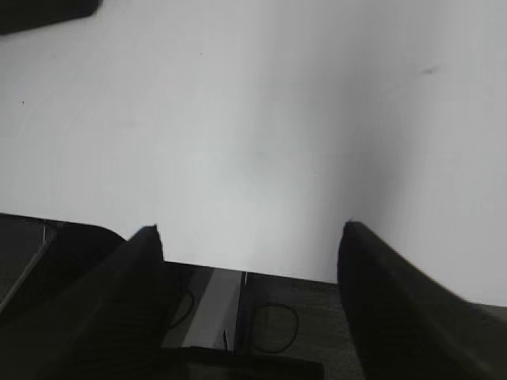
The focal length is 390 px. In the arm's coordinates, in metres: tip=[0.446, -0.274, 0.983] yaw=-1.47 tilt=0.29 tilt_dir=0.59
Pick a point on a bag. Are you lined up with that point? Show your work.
Bag: pixel (43, 12)
Spot straight below the gripper: (281, 162)
Offset right in the image ≈ -0.183 m
Offset up in the image ≈ 0.118 m
Image right, in the arm's axes = (cos(yaw), sin(yaw)) = (cos(-1.47), sin(-1.47)) = (0.101, -0.995)
Image up, in the arm's axes = (-sin(yaw), cos(yaw)) = (0.995, 0.101)
Move = offset right × image right + offset up × image up = -0.183 × (0.101, -0.995) + 0.118 × (0.995, 0.101) = (0.099, 0.194) m
Goal = tip + move = (0.446, -0.274) + (0.099, 0.194) = (0.545, -0.080) m
Distance to move = √(0.099² + 0.194²) = 0.218 m
Lined up (within 0.02 m)? 0.218 ≥ 0.02, so no
